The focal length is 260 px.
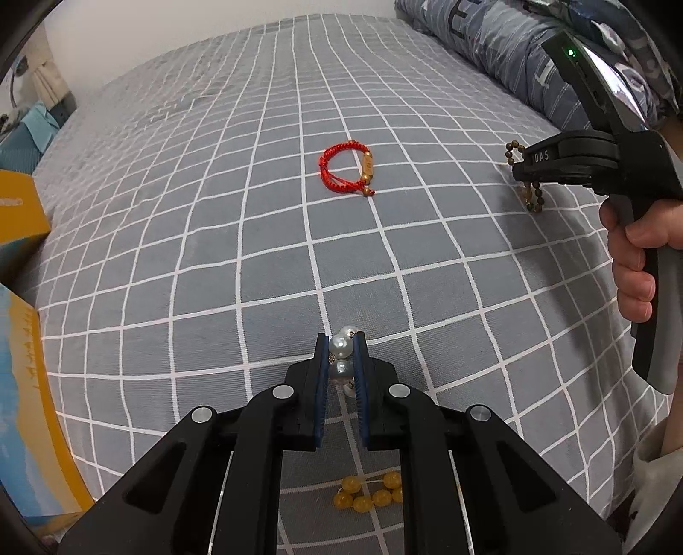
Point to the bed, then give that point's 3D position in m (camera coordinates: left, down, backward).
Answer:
(213, 213), at (0.104, -0.055, -0.193)

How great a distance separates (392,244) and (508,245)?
9.7 cm

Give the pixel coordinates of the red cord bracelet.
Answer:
(346, 167)

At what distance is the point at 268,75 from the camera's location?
0.394 metres

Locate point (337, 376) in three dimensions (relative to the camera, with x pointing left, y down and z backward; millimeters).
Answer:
(1, 42, -110)

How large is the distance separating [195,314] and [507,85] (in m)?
0.725

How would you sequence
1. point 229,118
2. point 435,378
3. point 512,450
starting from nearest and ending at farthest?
point 512,450 < point 435,378 < point 229,118

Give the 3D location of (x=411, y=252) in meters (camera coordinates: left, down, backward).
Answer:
(-0.048, -0.019, -0.170)

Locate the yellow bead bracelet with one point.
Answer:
[371,493]

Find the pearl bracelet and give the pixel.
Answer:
(341, 346)

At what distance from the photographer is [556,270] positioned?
164 mm

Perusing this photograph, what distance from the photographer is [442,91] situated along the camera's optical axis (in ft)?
1.125

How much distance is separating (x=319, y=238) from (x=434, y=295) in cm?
8.5

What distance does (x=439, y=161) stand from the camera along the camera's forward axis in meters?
0.223

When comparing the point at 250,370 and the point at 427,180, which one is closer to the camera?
the point at 250,370

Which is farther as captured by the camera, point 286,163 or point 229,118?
point 229,118

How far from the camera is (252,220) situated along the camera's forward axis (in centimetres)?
18.8

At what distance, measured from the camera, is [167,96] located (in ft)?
1.330

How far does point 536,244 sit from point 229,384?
0.250 meters

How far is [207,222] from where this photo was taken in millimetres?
189

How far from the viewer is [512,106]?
13.65 inches
